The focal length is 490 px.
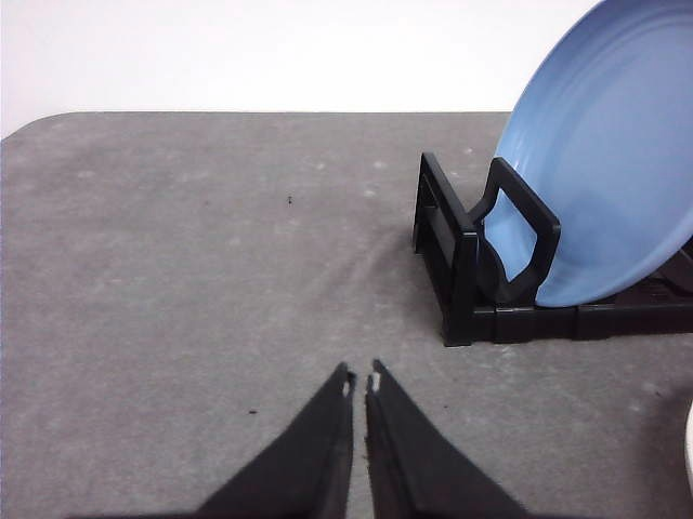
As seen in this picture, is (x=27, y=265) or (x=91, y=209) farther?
(x=91, y=209)

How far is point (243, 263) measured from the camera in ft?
1.23

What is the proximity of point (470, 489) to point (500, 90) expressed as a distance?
28.59 inches

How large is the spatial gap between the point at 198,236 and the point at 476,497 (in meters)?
0.37

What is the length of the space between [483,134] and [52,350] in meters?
0.53

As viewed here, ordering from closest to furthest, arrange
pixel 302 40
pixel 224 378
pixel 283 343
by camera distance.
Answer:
pixel 224 378 → pixel 283 343 → pixel 302 40

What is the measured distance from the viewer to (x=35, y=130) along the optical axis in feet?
2.08

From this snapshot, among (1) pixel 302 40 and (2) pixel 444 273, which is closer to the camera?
(2) pixel 444 273

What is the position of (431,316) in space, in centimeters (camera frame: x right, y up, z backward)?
(4.7, -3.8, -32.6)

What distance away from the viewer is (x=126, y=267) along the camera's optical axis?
1.209 ft

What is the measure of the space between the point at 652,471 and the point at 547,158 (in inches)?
8.75

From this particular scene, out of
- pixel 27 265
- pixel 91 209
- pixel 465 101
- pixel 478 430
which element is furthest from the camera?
pixel 465 101

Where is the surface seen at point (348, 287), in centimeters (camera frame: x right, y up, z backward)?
(-0.9, -2.0, -35.1)

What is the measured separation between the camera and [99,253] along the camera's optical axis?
385 mm

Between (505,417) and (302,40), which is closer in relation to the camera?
(505,417)

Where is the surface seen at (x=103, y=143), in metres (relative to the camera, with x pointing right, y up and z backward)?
(-0.308, 0.139, -0.592)

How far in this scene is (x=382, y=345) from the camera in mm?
301

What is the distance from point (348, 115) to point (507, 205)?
413 mm

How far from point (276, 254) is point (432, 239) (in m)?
0.12

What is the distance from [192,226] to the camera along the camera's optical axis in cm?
42.4

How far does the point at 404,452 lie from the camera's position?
0.08 metres

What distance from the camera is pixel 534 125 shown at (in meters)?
0.38

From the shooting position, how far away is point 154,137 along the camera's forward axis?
2.014 feet
